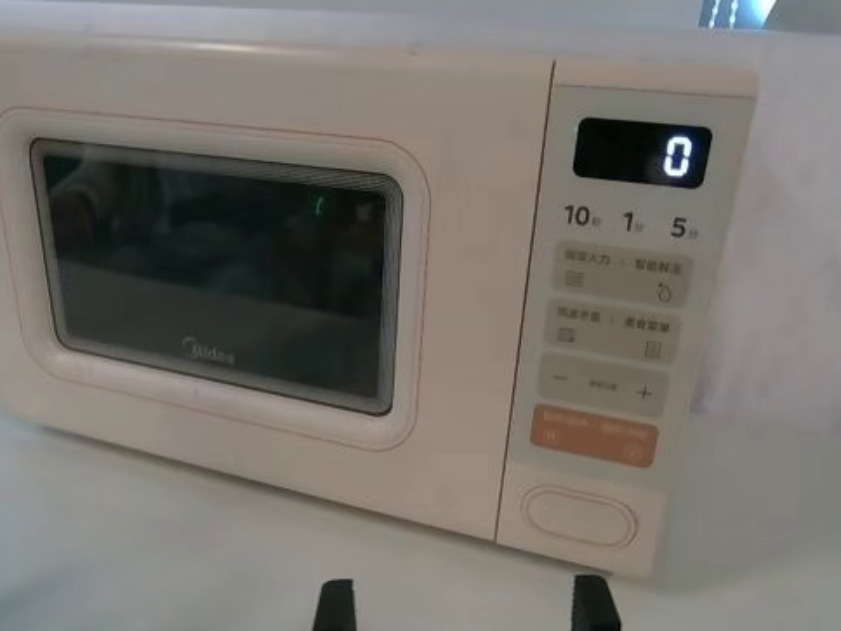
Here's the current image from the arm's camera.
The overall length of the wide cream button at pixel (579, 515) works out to 5.6cm.
